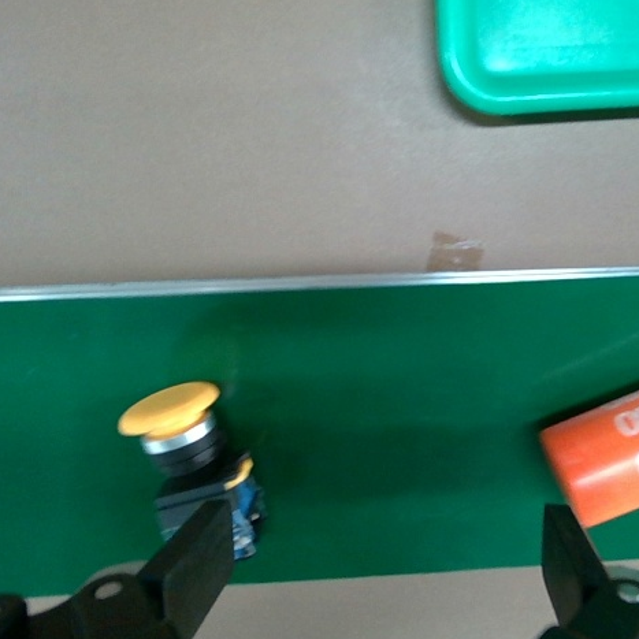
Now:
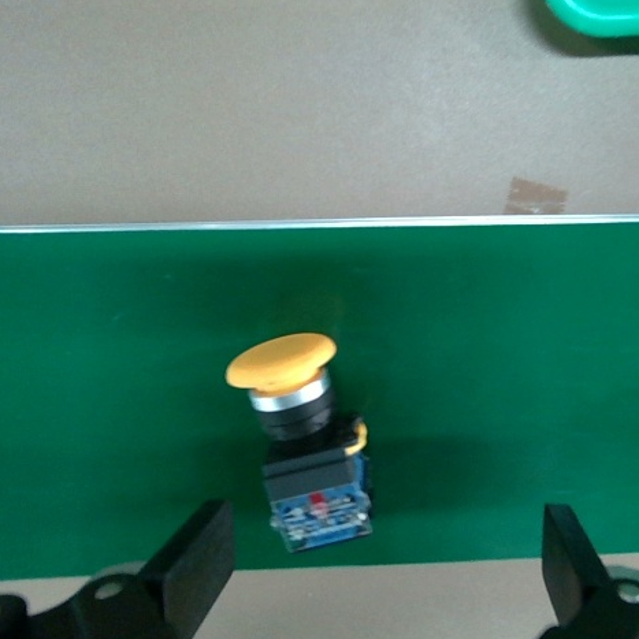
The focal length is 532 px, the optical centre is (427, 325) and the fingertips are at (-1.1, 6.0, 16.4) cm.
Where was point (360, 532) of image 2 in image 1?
[244, 555]
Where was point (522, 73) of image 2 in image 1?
[437, 141]
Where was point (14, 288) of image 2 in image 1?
out of view
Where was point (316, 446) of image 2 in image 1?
[202, 481]
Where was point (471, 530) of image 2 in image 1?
[349, 550]
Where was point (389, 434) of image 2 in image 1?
[281, 466]
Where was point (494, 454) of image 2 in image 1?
[372, 483]
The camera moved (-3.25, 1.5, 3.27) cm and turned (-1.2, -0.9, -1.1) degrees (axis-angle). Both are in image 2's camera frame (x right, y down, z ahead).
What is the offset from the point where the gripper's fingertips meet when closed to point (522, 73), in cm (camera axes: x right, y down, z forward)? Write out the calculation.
In image 1: (437, 141)
Lens distortion: small
With the camera's turn undone = (437, 141) rotated by (1.2, 0.9, 1.1) degrees = (449, 129)
Shift in x = 449 - 522 = -73 px
Pixels from centre = 449 - 427 = 22 px
Depth = (focal length · move right - pixels from centre · move ahead) / shift = (532 · (-3.25) - 22 · 3.27) / (-73) = (-1729 - 71.94) / (-73) = -1800.94 / (-73) = 24.7 cm
Right of the camera = (x - centre x) · depth / focal length = (522 - 427) · 24.7 / 532 = 4.4 cm
Down from the camera = (y - centre y) · depth / focal length = (73 - 325) · 24.7 / 532 = -11.7 cm
From the fingertips = (right, down, depth) - fingertips = (4.4, -11.7, 24.7) - (-1.1, 6.0, 16.4) = (5.5, -17.7, 8.3) cm
Between the fingers? no
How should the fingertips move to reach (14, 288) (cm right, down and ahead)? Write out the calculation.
In image 1: out of view, so can't triangulate
Depth ≈ 19.6 cm
Right of the camera ≈ -15.5 cm
Down from the camera ≈ -1.4 cm
From the fingertips = (right, down, depth) - fingertips = (-15.5, -1.4, 19.6) - (-1.1, 6.0, 16.4) = (-14.4, -7.4, 3.2) cm
Between the fingers? no
